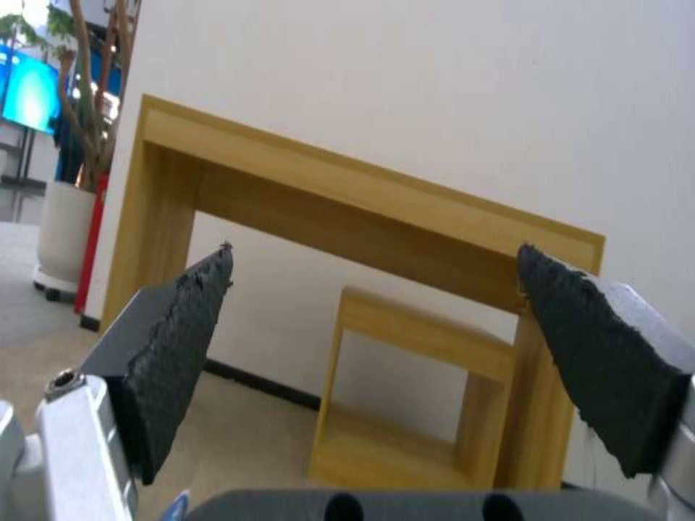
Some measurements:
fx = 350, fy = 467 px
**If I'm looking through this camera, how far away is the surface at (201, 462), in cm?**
The camera is 105.8 cm from the surface at (201, 462).

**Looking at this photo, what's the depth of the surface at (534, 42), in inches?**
It's 62.1 in away.

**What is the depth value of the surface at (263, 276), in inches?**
About 65.0 in from the camera.

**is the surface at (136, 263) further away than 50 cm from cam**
yes

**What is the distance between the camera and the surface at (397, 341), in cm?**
Approximately 111.9 cm.

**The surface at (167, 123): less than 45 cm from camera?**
no

